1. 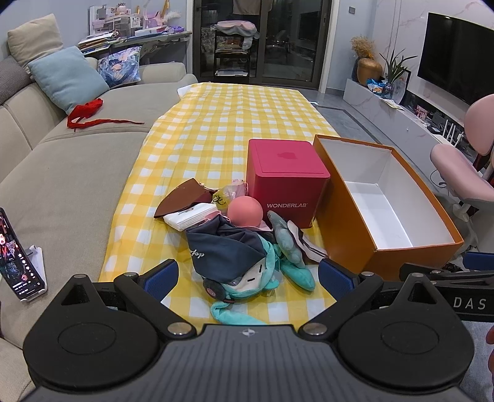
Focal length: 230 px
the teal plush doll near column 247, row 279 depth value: 0.29 m.
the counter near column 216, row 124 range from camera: 0.70 m.
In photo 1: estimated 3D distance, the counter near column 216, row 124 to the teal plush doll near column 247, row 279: 0.55 m.
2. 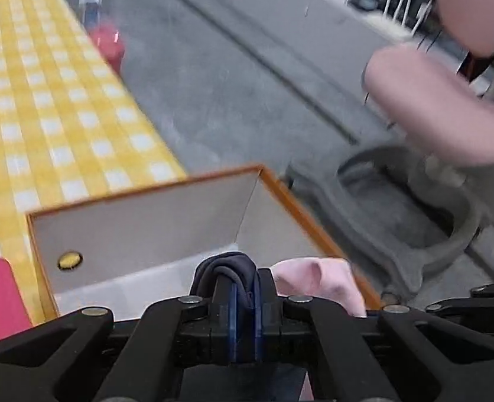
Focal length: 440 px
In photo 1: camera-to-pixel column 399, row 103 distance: 1.73 m.
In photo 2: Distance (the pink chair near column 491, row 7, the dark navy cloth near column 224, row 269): 1.04 m.
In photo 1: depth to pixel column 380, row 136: 1.77 m.
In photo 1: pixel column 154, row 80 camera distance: 1.21 m.
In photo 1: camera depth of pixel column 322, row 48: 2.31 m.
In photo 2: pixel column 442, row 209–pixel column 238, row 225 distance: 0.96 m.
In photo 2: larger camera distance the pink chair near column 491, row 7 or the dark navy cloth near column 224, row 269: The pink chair.
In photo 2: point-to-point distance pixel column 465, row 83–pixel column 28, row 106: 0.97 m.
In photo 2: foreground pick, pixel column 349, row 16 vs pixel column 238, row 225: Pixel column 238, row 225.
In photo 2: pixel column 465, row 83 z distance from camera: 0.99 m.
